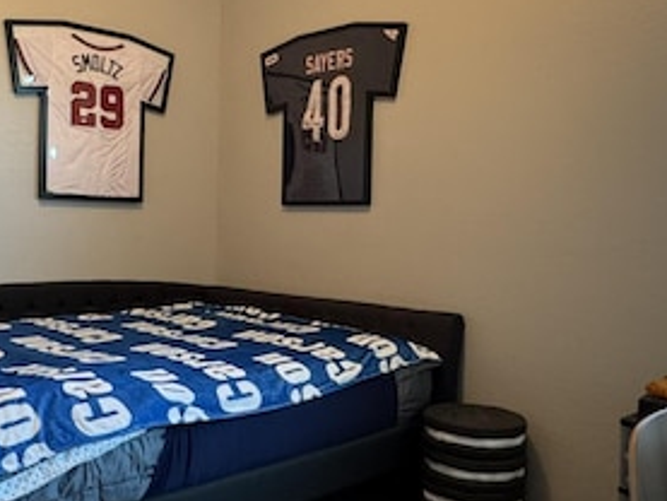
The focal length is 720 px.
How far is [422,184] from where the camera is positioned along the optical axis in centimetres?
302

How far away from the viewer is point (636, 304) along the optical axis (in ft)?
8.18

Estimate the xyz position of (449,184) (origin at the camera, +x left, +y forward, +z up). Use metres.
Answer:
(-0.45, 2.94, 0.27)

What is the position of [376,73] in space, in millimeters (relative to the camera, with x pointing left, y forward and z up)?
(-175, 3133, 770)

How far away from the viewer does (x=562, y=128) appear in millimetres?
2635

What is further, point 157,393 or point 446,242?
point 446,242

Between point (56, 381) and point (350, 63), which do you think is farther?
point (350, 63)

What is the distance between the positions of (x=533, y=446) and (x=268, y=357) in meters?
1.08

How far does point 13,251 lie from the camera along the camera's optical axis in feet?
10.2

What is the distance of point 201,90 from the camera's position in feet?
12.6

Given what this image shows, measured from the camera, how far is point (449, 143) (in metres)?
2.93

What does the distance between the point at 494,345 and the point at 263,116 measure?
167cm

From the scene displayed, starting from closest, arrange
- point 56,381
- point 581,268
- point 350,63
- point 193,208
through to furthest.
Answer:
point 56,381 < point 581,268 < point 350,63 < point 193,208

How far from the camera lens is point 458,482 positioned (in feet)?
8.20

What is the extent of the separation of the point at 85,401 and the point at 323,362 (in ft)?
2.98

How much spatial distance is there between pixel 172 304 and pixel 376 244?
1.17 meters

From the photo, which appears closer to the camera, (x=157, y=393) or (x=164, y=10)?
(x=157, y=393)

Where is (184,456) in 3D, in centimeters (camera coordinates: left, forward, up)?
(43, 200, -58)

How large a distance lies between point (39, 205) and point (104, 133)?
0.47m

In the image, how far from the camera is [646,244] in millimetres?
2468

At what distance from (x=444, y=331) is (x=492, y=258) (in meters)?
0.33

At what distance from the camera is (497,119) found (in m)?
2.80

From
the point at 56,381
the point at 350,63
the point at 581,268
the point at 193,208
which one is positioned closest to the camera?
the point at 56,381
